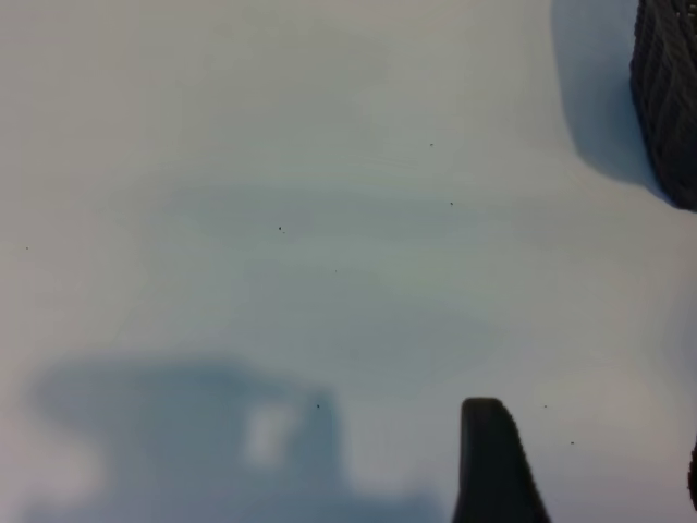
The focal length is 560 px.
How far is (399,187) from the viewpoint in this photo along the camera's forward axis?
316 mm

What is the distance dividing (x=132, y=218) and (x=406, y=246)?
5.65 inches

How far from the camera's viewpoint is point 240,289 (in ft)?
0.912

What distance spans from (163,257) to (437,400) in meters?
0.150

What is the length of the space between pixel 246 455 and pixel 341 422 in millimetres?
43

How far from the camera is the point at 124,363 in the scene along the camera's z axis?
256 mm

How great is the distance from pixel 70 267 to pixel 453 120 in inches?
8.95

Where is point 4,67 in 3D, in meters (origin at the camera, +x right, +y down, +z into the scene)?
(-0.208, -0.107, 0.336)

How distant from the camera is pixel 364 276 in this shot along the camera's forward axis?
286mm

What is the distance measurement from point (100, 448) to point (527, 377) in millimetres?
191

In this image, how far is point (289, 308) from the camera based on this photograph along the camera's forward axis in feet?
0.901

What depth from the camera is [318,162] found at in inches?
12.60

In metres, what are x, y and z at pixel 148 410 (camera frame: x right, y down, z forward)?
(-0.090, 0.071, 0.246)

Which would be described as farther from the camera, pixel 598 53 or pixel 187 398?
pixel 598 53

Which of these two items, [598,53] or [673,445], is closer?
[673,445]

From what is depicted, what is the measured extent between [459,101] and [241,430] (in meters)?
0.231

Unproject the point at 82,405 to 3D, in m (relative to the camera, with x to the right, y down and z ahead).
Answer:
(-0.118, 0.069, 0.245)

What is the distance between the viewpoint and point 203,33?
365 mm

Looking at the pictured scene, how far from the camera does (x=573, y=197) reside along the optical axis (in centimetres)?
32.2

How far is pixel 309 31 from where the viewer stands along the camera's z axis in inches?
14.72
